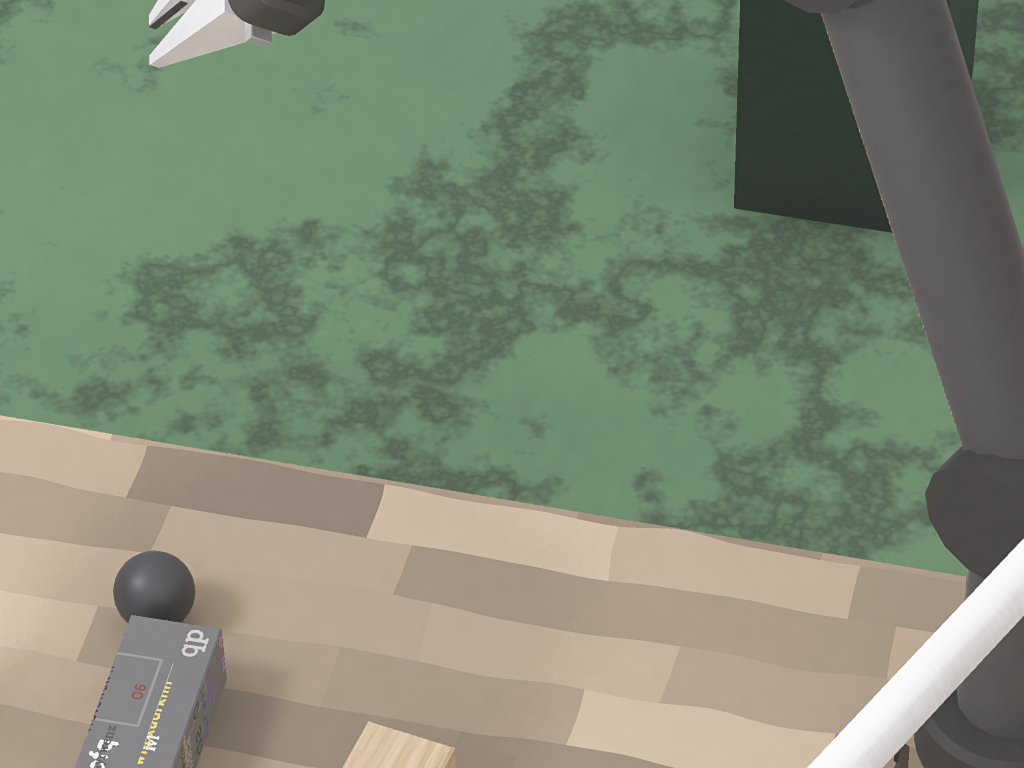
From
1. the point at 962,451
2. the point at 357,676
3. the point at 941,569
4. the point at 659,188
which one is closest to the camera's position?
the point at 962,451

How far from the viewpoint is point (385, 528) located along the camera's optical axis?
6.958 feet

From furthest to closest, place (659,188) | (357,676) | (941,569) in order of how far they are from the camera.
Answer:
(659,188), (941,569), (357,676)

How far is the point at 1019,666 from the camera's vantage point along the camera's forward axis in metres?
1.94

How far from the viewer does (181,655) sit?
2014mm

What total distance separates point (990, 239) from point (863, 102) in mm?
84

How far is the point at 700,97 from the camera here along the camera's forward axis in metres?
3.46

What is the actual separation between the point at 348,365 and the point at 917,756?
1.29m

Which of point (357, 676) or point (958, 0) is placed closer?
point (357, 676)

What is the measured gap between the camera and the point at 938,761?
1.99 m

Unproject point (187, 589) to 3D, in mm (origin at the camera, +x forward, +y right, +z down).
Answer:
(2057, -157, 99)

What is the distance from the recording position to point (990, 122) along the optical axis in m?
3.43

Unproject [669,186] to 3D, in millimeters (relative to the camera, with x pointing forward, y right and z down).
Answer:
(3382, 125, -157)

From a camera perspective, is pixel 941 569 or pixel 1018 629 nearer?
pixel 1018 629

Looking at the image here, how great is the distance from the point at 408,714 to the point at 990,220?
1.357ft

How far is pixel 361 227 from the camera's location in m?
3.35

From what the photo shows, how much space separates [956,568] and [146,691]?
47.26 inches

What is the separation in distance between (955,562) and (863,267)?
31.3 cm

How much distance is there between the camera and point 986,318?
1.82m

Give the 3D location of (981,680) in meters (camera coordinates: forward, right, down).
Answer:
(1.957, 0.216, 0.136)

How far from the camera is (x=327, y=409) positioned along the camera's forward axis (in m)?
3.21

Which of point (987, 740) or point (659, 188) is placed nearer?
point (987, 740)

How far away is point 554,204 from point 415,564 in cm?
128.9
